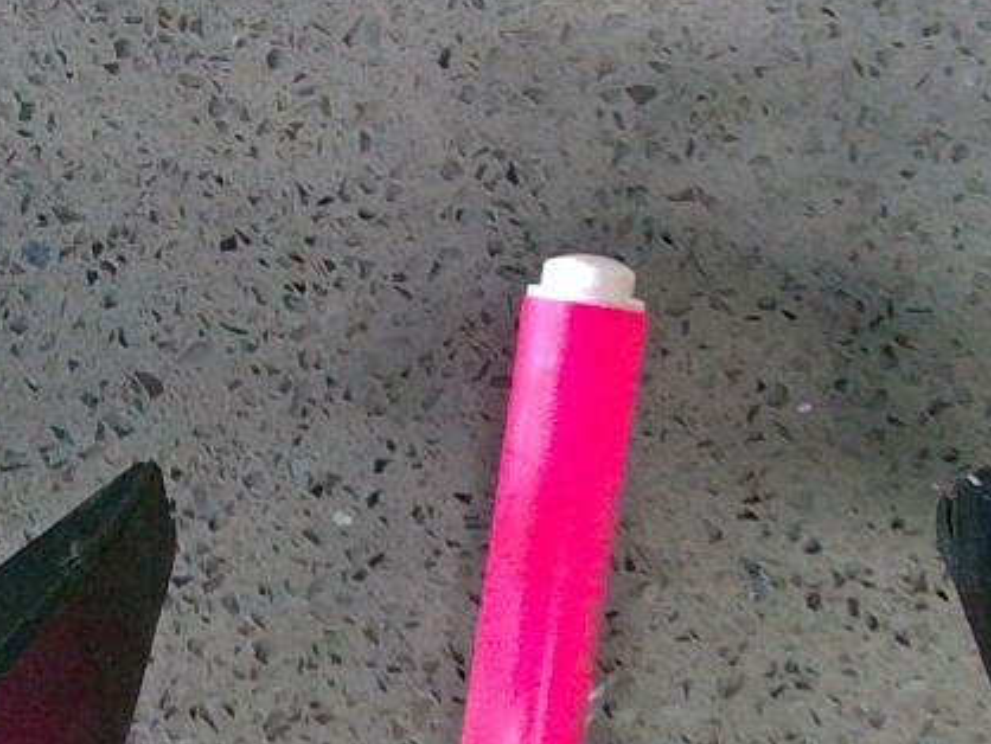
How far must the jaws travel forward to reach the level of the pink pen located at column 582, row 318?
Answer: 20 millimeters.
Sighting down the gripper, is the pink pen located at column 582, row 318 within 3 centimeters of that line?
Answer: Yes.
